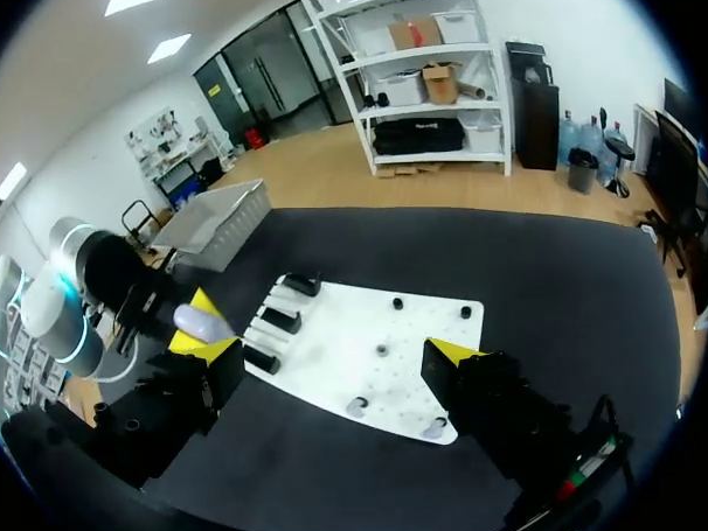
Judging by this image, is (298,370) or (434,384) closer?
(434,384)

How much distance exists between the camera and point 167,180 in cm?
315.6

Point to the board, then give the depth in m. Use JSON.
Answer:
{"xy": [382, 334], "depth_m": 0.270}

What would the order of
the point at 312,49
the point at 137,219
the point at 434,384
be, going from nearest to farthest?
the point at 434,384 < the point at 312,49 < the point at 137,219

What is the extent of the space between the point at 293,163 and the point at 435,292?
3.076 m

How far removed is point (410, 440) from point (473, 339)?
0.121m

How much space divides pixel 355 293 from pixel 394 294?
0.051 meters

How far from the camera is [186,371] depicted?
0.195ft

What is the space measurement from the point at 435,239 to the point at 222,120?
539.3 centimetres

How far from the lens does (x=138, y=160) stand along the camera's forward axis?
2.715 meters

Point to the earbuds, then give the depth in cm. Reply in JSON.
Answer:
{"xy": [359, 405], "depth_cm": 19.8}

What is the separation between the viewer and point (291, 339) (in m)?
0.299

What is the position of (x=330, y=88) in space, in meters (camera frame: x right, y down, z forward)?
(-0.345, -2.802, 3.165)

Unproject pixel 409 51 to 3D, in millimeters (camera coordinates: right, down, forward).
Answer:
(389, -1391, 1136)

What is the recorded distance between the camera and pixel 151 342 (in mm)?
373

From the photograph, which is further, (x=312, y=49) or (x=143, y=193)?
(x=143, y=193)

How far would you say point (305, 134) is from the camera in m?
3.773

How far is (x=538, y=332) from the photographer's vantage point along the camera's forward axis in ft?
0.687

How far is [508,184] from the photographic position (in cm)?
147.5
